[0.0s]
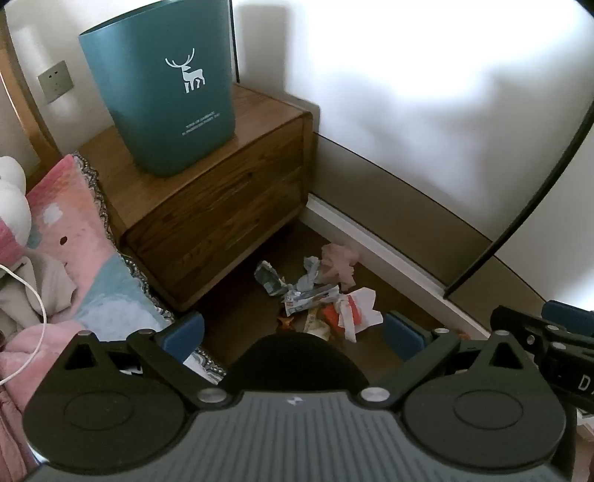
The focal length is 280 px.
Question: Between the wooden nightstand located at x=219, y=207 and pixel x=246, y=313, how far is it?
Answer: 13.0in

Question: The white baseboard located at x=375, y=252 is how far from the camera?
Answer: 28.6in

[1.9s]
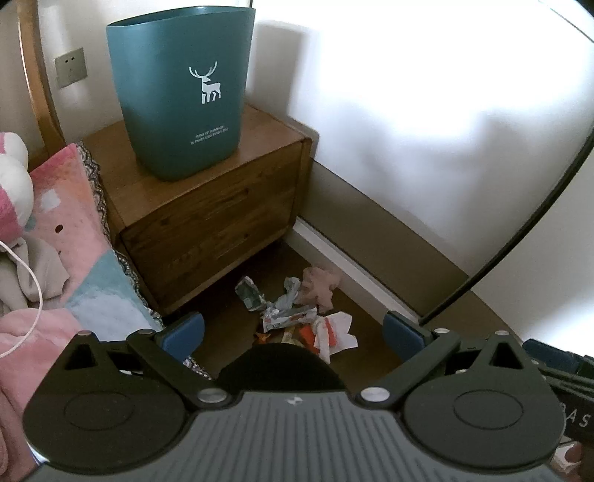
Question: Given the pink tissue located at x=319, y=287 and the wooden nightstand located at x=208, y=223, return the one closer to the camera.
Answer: the wooden nightstand

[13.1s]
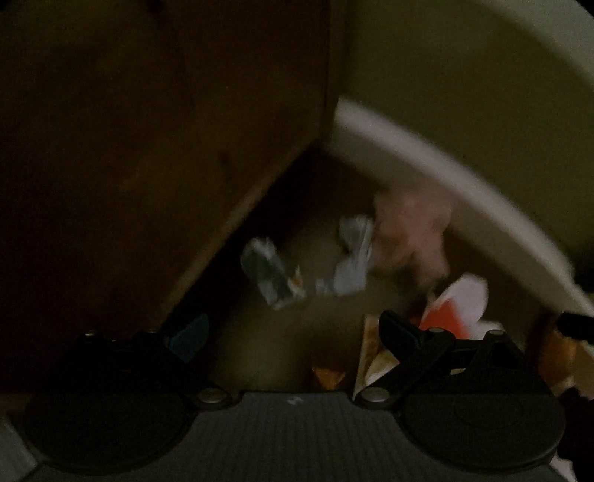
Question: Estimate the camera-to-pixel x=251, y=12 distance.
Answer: 4.5in

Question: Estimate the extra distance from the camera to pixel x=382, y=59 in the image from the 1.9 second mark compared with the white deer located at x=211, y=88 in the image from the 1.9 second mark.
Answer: 3.0in

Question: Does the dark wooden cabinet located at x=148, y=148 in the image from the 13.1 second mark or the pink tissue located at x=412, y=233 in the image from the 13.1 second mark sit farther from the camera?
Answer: the pink tissue

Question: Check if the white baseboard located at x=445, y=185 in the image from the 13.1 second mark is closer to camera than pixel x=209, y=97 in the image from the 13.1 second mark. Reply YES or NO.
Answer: NO

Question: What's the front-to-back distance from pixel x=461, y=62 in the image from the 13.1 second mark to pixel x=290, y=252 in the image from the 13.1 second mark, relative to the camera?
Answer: 7.1in

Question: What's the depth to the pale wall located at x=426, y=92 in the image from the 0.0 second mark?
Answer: 15.3in

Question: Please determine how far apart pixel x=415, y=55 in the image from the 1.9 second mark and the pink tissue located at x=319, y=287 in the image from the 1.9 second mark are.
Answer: 24.0in

